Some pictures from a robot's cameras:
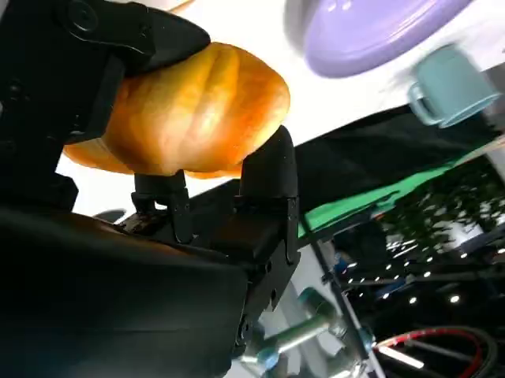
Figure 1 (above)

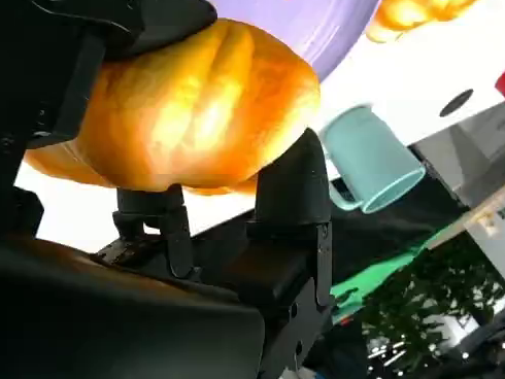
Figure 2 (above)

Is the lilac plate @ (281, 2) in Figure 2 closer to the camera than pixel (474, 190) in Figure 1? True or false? true
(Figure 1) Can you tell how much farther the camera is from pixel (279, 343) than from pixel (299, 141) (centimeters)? 57.5cm
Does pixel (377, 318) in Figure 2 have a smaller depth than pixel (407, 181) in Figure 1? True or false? false
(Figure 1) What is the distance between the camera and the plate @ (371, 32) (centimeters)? 30.6cm
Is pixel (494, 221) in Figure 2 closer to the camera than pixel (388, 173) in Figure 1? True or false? false
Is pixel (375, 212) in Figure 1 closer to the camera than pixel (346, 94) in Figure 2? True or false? false
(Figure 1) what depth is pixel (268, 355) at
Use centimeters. 108.5cm
